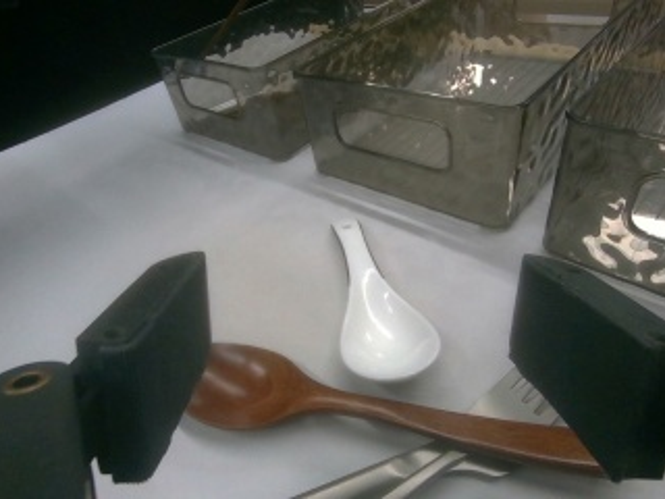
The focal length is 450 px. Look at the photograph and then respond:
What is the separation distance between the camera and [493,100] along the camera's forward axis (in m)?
0.38

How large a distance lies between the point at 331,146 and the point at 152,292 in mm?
248

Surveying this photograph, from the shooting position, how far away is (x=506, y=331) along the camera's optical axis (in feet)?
0.69

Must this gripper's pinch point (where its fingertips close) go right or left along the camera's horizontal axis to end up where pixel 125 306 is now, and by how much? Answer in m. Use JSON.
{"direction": "left", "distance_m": 0.040}

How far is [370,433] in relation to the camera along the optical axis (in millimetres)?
183

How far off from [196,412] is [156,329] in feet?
0.44

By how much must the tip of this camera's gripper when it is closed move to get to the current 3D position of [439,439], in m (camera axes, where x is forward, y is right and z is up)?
(0.052, 0.033, -0.062)

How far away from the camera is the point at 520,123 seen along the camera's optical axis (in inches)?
8.61

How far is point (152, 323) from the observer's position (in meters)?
0.07

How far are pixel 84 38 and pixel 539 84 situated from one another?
2.665 ft

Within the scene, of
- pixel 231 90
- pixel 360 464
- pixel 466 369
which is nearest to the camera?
pixel 360 464

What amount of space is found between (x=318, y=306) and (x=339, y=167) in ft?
0.39

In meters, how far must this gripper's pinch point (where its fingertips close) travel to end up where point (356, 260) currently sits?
0.13

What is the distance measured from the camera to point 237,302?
0.25 m

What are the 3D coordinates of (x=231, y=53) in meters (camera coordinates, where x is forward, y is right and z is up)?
(0.458, -0.103, 0.201)

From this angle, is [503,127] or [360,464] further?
[503,127]

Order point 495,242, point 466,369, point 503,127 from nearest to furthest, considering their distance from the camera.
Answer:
point 466,369 < point 503,127 < point 495,242

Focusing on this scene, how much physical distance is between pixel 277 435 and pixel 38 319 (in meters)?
0.18

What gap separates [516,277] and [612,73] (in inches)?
4.14

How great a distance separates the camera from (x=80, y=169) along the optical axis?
41.0cm

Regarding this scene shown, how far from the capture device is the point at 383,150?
282 mm

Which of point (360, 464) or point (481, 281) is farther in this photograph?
point (481, 281)

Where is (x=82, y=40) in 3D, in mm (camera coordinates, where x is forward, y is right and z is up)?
(822, -466, 389)

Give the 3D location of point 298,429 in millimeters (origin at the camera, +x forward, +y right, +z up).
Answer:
(190, -15, -76)

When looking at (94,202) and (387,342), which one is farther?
(94,202)

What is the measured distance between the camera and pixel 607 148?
0.18 m

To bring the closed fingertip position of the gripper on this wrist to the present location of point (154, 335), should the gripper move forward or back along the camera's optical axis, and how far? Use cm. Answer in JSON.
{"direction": "back", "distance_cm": 4.3}
